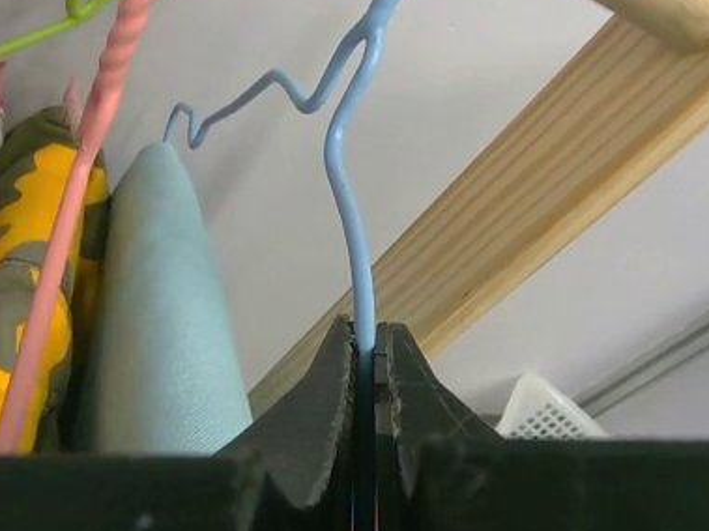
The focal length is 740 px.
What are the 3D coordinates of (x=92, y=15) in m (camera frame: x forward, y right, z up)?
(0.311, -0.110, 0.106)

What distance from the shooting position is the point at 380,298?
11.90 inches

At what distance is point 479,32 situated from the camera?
40.5 cm

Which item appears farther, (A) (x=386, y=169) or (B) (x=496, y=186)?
(A) (x=386, y=169)

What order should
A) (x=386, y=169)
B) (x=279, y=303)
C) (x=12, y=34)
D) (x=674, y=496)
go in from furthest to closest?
(x=279, y=303)
(x=386, y=169)
(x=12, y=34)
(x=674, y=496)

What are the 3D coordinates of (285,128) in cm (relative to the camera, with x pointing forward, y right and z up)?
(43.0, -4.0, 8.1)

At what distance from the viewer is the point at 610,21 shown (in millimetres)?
227

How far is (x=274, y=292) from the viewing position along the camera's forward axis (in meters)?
0.569

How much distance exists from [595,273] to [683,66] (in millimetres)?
499

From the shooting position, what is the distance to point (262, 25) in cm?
37.0

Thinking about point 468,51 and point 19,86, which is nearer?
point 19,86

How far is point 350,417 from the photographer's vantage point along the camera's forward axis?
9.9cm

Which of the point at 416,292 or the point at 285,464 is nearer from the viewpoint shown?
the point at 285,464

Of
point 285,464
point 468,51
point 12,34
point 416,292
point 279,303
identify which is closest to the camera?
point 285,464

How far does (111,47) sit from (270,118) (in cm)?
28.5

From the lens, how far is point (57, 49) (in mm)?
345

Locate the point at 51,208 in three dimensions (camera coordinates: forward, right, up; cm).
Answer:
(30.5, -12.4, 2.3)

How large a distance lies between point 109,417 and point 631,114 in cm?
20.2

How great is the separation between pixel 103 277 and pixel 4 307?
0.203 feet

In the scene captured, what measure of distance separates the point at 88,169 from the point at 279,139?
289 mm

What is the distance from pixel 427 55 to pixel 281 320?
0.275 metres

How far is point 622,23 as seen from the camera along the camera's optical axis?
222mm

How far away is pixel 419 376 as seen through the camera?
4.43 inches
